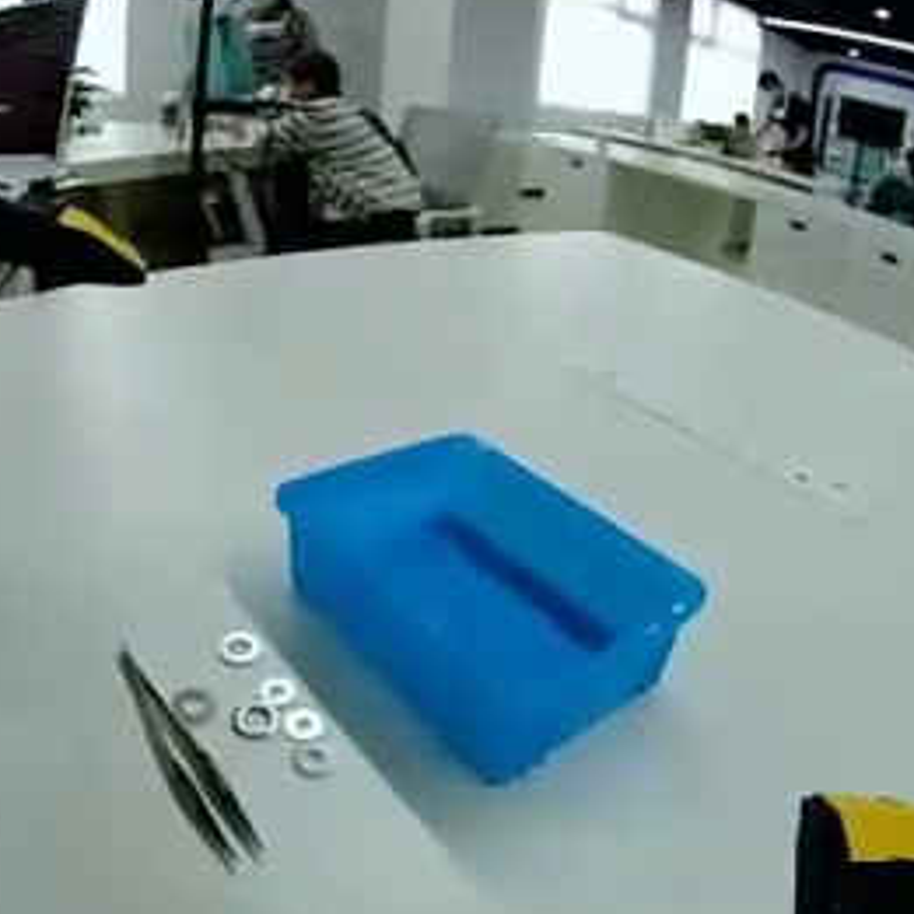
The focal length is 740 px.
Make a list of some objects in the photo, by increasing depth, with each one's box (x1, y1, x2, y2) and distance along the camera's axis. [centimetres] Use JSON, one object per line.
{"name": "metal tweezers", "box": [119, 644, 263, 872], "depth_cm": 25.2}
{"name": "blue plastic bin", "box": [277, 434, 707, 784], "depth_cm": 35.2}
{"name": "gray mesh chair", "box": [399, 105, 501, 238], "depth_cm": 227.0}
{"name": "white cabinet", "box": [746, 196, 847, 308], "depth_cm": 234.1}
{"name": "white cabinet", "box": [515, 140, 609, 231], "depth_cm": 331.8}

